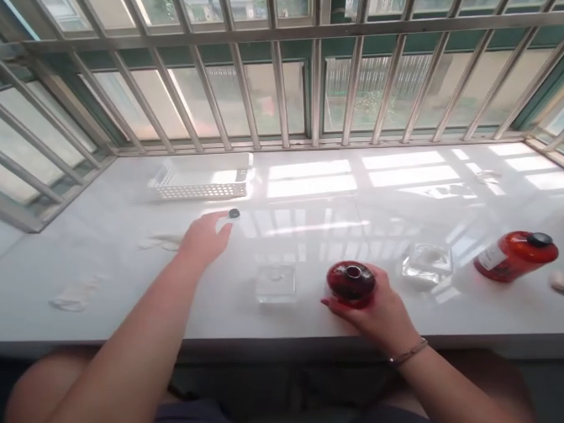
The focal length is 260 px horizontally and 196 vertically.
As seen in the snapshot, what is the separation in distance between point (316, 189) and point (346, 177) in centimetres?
10.2

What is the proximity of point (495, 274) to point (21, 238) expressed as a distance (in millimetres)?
1021

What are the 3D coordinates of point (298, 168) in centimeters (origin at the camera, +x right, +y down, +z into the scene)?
(5.2, -17.3, 77.0)

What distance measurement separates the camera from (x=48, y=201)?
73.5cm

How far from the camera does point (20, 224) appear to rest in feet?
2.203

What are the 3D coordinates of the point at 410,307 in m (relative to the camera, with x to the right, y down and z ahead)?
(0.250, 0.240, 0.527)

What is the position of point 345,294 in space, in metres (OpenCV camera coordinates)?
(0.096, 0.160, 0.410)

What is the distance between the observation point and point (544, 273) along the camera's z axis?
0.474m

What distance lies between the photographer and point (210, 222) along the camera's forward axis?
1.734ft

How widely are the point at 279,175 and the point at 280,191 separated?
7.9 cm

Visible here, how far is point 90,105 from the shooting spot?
30.12 inches

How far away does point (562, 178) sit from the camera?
67.9cm

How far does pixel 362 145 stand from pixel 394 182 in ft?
0.737

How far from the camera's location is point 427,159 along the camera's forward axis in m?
0.755

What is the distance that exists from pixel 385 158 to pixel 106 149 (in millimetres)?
942

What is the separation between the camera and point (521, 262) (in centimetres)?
43.3

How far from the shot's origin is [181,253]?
47.1cm
